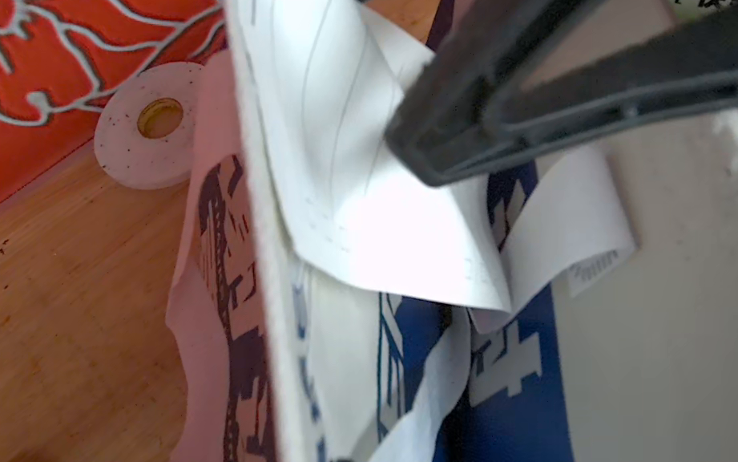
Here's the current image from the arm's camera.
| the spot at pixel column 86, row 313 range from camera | 38.6 cm. |
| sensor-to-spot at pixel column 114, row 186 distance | 43.2 cm. |
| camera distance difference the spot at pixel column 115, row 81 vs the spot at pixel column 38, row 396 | 9.7 cm. |
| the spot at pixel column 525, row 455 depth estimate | 17.2 cm. |
